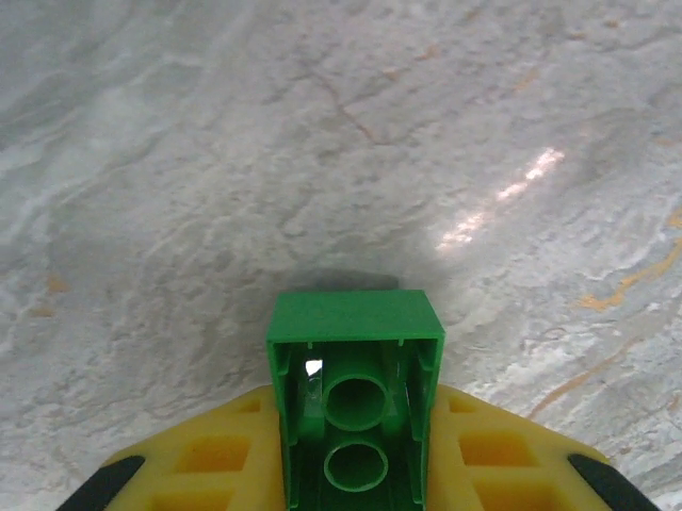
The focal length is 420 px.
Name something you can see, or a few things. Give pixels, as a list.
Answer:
- green lego (355, 383)

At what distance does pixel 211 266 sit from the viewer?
0.092 meters

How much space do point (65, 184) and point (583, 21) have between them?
0.108 metres

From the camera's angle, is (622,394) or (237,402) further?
(622,394)

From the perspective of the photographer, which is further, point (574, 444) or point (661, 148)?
point (661, 148)

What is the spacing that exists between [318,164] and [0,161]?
63 millimetres

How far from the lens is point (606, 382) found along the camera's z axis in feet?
0.358

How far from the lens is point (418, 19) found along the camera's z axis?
3.09 inches

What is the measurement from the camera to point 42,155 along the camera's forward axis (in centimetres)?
8.2

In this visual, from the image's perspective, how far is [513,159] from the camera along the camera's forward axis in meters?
0.088

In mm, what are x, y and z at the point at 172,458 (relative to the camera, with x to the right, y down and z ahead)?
(-27, 31, 63)

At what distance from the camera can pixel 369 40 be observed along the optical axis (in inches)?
3.12

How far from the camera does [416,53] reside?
80mm

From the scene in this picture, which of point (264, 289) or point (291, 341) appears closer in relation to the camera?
point (291, 341)

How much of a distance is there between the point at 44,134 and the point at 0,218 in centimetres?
2.1

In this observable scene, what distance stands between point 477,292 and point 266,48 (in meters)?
0.069

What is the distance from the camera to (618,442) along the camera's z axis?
0.116m

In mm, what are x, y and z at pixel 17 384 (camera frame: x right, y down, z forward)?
(-78, 31, 98)
